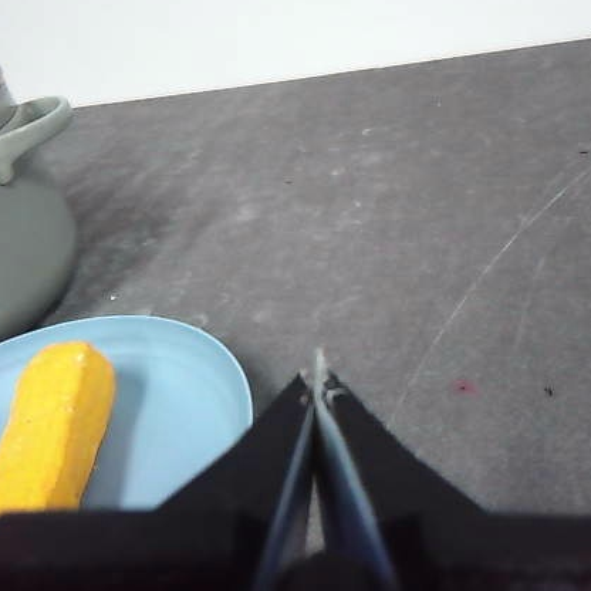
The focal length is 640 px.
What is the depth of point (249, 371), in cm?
33.7
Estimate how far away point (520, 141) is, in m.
0.515
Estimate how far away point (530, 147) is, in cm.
50.4
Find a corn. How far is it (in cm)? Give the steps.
Position in the image: (51, 439)
Edges: (7, 423), (95, 455)
Size in the image = sqrt((95 - 7)^2 + (455 - 423)^2) = 94 px
Actual size: about 4.0 cm
Distance = focal length * actual size / size in the image = 640 * 4.0 / 94 = 27.2 cm
